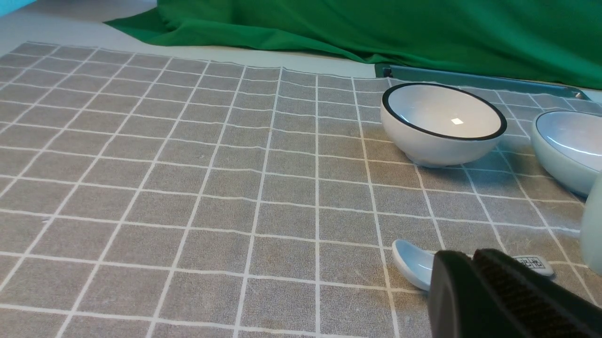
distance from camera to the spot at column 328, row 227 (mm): 326
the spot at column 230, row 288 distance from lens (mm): 271
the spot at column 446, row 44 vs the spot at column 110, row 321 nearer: spot at column 110, row 321
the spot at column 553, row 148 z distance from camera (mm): 391
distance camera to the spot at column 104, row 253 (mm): 284
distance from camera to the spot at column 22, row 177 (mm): 337
